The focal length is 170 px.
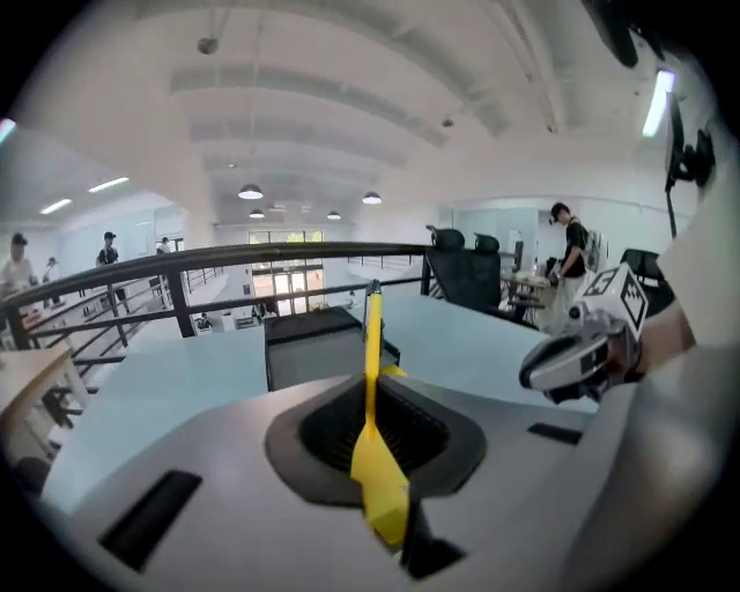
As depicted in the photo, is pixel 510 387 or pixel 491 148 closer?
pixel 510 387

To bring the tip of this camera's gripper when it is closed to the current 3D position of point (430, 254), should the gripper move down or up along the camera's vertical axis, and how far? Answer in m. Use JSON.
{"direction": "up", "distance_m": 0.258}

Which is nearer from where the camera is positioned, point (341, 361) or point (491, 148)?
point (341, 361)

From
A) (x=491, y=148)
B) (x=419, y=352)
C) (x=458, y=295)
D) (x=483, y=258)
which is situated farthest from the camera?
(x=491, y=148)

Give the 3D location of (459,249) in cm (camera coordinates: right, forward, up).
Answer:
(58.8, 105.0, 28.7)

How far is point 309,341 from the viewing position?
1.095 feet

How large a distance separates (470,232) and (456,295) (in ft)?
17.863

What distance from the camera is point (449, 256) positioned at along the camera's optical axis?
0.992 meters

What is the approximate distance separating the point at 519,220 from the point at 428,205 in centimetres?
266.9

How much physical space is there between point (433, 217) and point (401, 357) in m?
5.178

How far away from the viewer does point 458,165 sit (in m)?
3.539

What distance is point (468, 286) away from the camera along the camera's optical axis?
1039 mm

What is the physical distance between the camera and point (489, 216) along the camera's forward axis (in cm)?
448.6

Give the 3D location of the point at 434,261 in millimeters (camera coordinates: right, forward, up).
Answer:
(346, 896, 167)

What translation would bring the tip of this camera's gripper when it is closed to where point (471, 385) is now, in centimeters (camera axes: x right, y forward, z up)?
(19.7, 18.9, -13.4)

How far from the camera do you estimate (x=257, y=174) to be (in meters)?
3.866

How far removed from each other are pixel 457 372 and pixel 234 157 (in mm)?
5535

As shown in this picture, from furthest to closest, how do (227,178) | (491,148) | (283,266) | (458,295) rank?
1. (283,266)
2. (227,178)
3. (491,148)
4. (458,295)

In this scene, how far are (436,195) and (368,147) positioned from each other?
2.236 metres

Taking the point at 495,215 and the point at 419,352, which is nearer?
the point at 419,352

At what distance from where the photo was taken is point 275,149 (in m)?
3.143

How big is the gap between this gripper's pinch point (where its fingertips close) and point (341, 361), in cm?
19.5

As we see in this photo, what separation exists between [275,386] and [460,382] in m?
0.338

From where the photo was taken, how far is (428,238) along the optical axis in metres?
4.956

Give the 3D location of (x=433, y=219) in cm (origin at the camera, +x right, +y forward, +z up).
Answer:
(184.2, 468.5, 214.8)

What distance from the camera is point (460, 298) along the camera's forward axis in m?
0.939

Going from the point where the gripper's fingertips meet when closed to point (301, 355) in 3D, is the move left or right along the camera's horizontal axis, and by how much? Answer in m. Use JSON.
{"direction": "left", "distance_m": 0.130}
